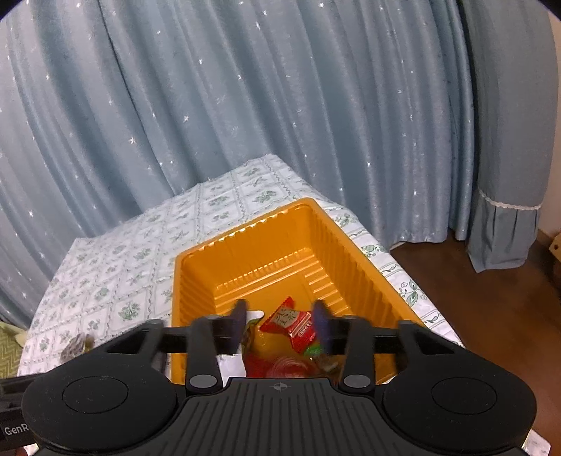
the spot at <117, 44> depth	47 centimeters
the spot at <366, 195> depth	95 centimeters
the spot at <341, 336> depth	9 centimeters
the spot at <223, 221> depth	52 centimeters
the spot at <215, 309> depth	35 centimeters
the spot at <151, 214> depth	72 centimeters
